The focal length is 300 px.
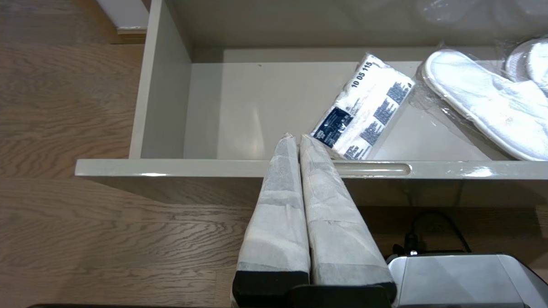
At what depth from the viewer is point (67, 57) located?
1043 millimetres

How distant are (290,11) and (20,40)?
114.5 centimetres

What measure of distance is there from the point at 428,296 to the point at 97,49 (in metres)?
1.226

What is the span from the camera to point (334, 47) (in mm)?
565

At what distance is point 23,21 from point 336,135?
4.261 ft

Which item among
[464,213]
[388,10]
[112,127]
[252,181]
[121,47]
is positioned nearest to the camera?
[252,181]

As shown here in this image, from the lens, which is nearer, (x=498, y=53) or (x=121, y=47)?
(x=498, y=53)

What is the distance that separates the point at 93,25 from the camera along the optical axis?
42.61 inches

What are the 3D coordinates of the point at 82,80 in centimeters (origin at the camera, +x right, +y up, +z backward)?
(-65.7, 25.2, -101.1)

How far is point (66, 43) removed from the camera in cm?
106.2

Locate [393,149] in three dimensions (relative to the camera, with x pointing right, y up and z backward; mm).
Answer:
(201, 7, -504)

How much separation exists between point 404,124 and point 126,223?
781 millimetres

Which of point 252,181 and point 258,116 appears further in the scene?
point 258,116

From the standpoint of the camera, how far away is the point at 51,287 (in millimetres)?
828

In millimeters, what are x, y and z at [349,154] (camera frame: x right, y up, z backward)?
(118, -1, -470)

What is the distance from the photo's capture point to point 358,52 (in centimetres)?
56.1

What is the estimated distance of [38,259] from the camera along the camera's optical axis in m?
0.856

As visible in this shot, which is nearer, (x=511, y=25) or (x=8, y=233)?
(x=511, y=25)

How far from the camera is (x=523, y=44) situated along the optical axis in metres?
0.537

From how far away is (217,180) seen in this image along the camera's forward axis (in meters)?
0.306

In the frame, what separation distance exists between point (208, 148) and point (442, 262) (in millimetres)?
497

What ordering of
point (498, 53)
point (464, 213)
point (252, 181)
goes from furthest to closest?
point (464, 213) > point (498, 53) > point (252, 181)

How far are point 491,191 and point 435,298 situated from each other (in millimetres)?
306
